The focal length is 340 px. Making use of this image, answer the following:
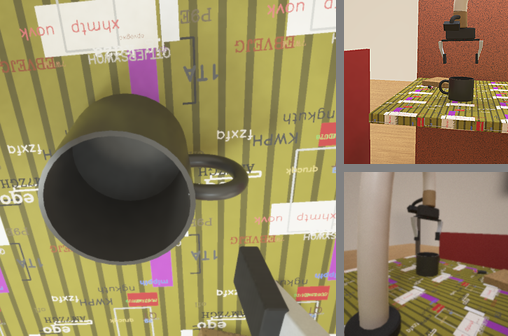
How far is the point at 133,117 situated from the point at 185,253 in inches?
6.25

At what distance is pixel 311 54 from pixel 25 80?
19.7cm

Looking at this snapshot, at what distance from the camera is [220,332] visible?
35.2cm

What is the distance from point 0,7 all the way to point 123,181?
5.79 inches

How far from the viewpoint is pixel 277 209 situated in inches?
11.38

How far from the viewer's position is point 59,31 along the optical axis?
0.732 feet

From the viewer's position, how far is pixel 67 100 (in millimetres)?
244

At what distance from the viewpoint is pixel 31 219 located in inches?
11.42

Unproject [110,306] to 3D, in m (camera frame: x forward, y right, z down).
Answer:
(0.338, -0.058, 0.138)

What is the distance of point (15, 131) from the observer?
25.4 cm

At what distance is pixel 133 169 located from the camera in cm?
26.6

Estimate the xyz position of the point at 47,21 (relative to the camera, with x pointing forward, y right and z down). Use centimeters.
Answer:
(22.0, -7.9, -9.7)

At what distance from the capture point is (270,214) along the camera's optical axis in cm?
29.1

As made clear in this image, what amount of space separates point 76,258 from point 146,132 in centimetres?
17.9

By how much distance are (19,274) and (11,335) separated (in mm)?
91

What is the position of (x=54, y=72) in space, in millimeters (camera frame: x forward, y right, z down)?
(235, -79, -67)

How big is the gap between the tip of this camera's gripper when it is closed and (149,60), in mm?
144

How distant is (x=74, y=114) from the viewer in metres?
0.249

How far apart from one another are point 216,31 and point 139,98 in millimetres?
67
